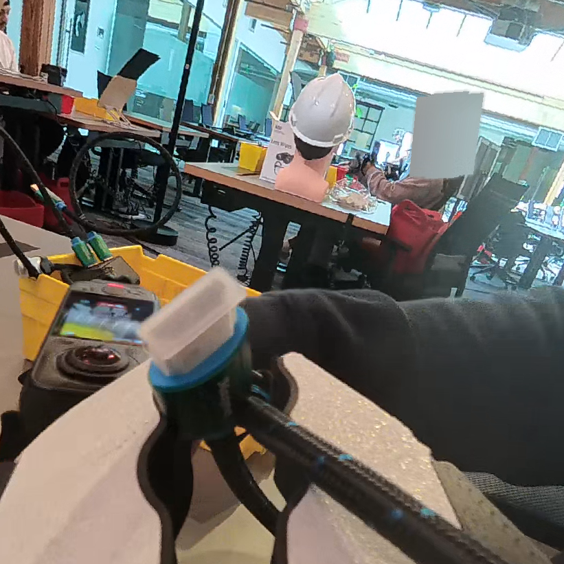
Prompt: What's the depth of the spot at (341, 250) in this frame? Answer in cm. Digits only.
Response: 272.4

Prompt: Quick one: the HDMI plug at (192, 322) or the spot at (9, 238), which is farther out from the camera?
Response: spot at (9, 238)

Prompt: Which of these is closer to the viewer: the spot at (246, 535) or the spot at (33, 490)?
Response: spot at (33, 490)

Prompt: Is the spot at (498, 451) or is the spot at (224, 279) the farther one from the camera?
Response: spot at (498, 451)

